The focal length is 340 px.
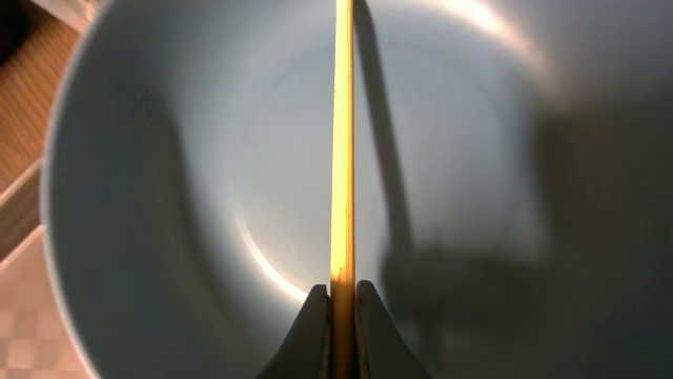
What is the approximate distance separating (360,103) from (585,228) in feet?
0.32

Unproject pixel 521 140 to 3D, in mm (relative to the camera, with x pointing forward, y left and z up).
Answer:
(136, -75, 19)

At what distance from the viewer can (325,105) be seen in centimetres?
14.8

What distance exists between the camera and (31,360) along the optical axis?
0.482ft

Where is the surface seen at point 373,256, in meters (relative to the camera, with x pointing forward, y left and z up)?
(0.136, -0.016, -0.027)

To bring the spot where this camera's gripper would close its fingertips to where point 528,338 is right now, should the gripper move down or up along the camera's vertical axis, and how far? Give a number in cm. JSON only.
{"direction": "down", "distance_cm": 1.8}

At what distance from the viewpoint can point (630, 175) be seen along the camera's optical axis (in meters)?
0.11

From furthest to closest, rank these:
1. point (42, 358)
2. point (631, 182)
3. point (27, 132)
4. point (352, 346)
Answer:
1. point (27, 132)
2. point (42, 358)
3. point (631, 182)
4. point (352, 346)

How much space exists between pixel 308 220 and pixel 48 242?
0.280 ft

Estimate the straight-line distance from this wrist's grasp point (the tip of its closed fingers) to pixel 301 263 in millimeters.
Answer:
45

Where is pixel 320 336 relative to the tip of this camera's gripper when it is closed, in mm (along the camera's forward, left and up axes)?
(-26, 2, 5)

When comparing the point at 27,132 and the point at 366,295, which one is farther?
the point at 27,132

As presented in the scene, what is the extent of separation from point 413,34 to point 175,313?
0.14 meters

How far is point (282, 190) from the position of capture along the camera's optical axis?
145 mm

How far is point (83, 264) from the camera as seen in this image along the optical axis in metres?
0.11

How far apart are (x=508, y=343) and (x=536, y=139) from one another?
0.08 meters

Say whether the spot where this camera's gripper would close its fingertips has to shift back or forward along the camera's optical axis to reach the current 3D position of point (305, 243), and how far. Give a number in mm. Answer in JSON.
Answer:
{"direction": "forward", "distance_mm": 45}

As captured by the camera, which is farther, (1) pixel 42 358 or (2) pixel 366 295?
(1) pixel 42 358

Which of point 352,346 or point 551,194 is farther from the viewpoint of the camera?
point 551,194

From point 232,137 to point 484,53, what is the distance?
0.11 m

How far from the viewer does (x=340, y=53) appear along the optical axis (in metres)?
0.12

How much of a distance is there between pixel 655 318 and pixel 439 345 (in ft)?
0.21

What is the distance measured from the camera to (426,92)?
14.4 centimetres

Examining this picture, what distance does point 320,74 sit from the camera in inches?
5.85

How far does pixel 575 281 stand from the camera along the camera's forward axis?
0.388ft

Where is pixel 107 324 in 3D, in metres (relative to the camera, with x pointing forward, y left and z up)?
(0.103, 0.069, -0.042)

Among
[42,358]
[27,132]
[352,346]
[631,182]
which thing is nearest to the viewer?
[352,346]
